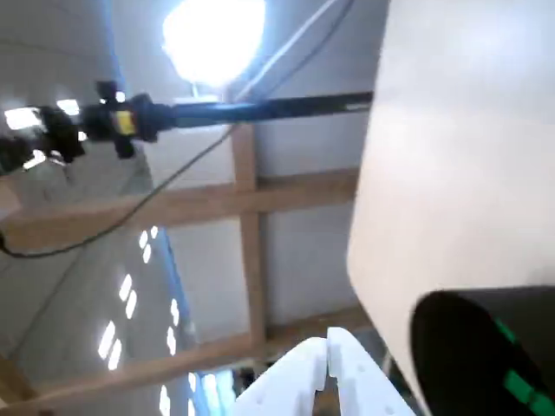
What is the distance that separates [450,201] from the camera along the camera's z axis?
279mm

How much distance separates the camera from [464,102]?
0.252 meters

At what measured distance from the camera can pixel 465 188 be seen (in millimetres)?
262

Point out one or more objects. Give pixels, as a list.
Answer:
- pot (460, 346)

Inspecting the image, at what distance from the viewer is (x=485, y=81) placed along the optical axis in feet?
0.765

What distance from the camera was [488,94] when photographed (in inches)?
9.14

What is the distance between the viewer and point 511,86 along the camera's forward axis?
0.705ft
